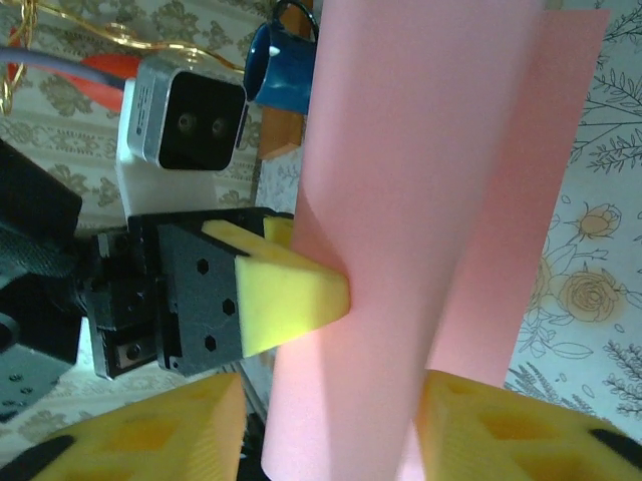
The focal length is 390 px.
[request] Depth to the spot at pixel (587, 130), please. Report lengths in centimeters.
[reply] 21.0
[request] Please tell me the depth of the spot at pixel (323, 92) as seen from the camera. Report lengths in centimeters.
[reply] 13.0
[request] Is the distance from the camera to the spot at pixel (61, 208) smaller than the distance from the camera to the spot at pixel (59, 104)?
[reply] Yes.
